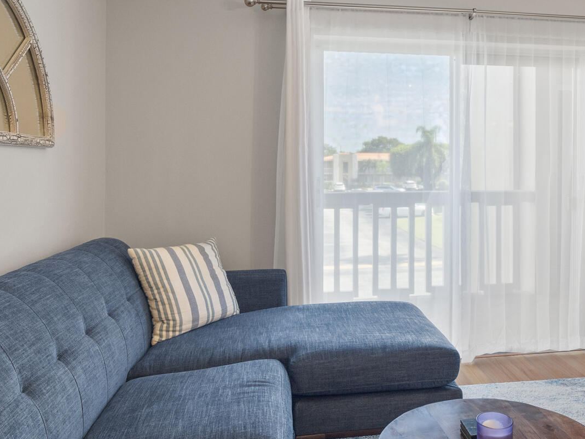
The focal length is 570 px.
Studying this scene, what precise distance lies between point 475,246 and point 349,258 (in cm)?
77

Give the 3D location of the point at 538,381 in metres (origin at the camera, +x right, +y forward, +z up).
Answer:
(1.37, 3.06, -0.89)

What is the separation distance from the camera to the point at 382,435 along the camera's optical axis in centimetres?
177

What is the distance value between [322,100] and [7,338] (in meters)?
2.14

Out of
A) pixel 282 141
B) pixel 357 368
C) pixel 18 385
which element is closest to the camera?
pixel 18 385

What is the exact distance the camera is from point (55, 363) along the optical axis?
5.73ft

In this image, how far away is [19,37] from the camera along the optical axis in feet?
7.28

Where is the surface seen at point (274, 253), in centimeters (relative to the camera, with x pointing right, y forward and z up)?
(-7, 339, -18)

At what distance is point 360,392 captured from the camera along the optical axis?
2306 millimetres

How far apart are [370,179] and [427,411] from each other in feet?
5.64

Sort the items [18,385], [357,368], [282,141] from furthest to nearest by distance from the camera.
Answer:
[282,141] → [357,368] → [18,385]

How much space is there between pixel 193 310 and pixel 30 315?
1.00 metres

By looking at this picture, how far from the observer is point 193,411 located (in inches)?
73.1

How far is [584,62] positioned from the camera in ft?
10.8

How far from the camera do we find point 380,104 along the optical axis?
3337mm

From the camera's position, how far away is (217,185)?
3413 mm

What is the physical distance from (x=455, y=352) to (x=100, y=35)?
245 centimetres

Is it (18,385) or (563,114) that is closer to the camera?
(18,385)

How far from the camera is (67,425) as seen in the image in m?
1.69

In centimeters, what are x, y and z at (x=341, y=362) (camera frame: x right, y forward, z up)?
(21, 228, -55)

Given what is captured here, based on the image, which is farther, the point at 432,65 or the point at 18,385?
the point at 432,65

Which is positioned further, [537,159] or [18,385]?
[537,159]

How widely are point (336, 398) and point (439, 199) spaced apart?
1540 millimetres
